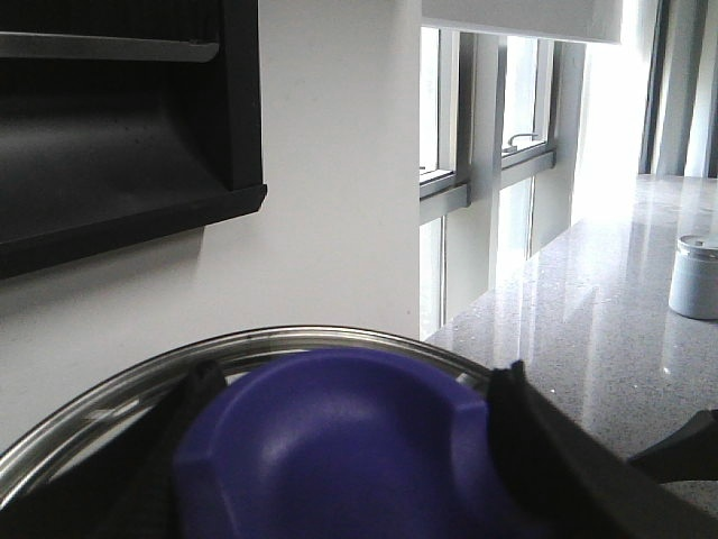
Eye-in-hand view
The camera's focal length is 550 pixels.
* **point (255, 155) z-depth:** 425 millimeters
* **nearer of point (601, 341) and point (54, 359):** point (54, 359)
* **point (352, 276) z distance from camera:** 685 millimeters
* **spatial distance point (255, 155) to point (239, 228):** 110 millimeters
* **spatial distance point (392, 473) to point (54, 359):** 365 millimeters
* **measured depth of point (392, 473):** 100 millimeters
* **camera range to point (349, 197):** 650 millimeters
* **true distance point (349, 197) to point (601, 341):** 484 millimeters
